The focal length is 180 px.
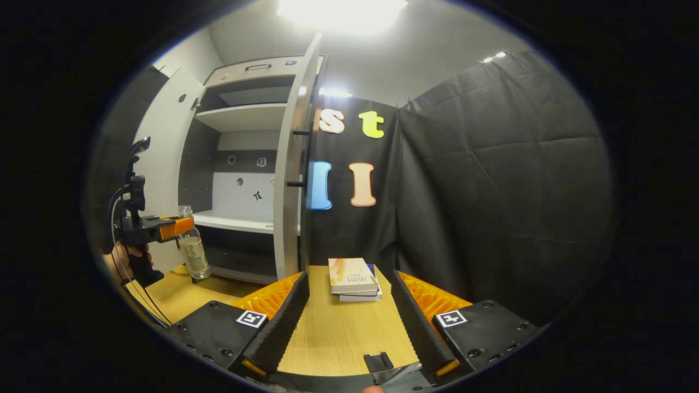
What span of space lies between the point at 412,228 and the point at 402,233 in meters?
0.088

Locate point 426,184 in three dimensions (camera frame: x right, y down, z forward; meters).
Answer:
(0.418, -0.094, 0.880)

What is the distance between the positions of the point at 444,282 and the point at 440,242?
0.235 meters

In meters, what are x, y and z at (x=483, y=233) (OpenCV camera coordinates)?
(0.534, 0.154, 0.532)

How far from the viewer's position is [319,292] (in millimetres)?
617

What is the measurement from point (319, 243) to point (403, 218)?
1.729 feet

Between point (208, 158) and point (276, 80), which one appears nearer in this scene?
point (276, 80)

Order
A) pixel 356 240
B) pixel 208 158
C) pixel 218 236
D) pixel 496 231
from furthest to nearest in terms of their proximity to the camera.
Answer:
pixel 356 240 > pixel 218 236 > pixel 208 158 > pixel 496 231

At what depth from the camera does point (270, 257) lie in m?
0.662

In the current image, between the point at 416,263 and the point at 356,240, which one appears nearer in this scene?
the point at 416,263

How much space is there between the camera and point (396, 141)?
1118 mm

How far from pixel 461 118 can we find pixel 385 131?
1.897 feet

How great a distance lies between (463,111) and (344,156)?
74.0cm

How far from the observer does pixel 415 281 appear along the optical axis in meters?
0.119

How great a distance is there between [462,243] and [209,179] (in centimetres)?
118.0

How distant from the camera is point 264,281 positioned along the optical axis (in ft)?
1.560

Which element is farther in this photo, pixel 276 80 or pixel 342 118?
pixel 342 118

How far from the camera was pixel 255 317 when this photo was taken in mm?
61

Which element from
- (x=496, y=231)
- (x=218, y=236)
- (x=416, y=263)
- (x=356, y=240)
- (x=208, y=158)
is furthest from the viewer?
(x=356, y=240)

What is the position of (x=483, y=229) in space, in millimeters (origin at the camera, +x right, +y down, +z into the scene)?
(533, 134, 534)

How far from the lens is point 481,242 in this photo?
1.736 feet

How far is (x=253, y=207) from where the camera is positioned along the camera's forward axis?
2.364 ft

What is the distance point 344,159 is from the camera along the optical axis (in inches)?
39.56
